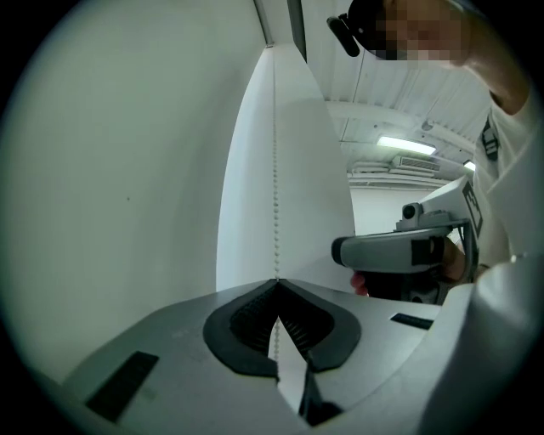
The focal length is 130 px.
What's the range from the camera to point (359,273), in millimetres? 112 millimetres
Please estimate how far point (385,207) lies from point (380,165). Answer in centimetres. 90.4 centimetres
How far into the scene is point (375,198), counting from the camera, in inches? 91.5 inches
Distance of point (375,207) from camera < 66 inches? no
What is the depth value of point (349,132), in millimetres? 1524 millimetres
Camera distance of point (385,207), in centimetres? 223.0 centimetres
